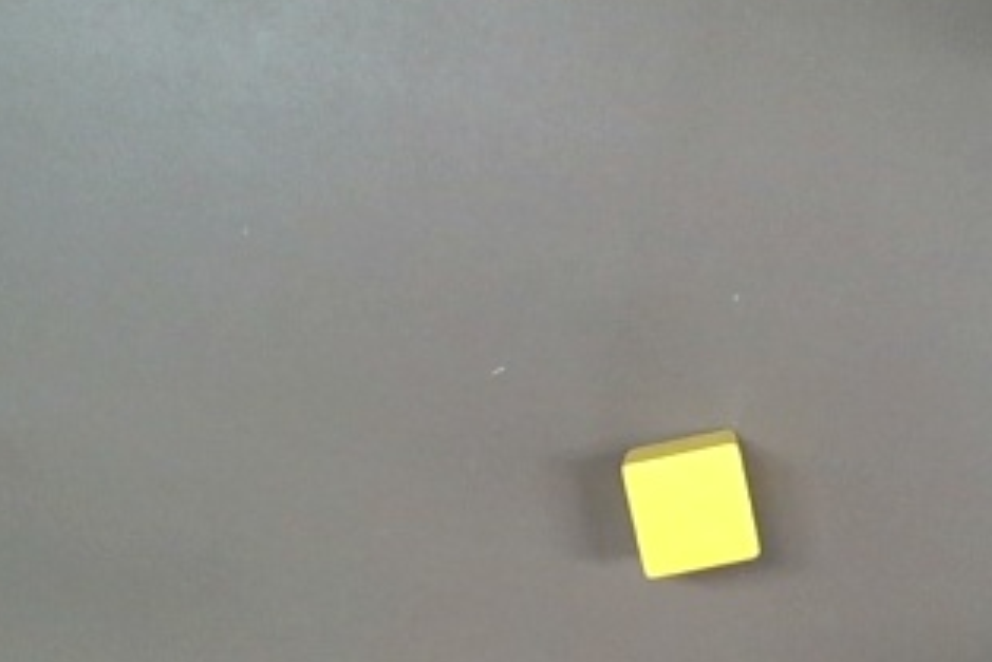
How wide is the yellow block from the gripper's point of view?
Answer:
The yellow block measures 50 millimetres across.
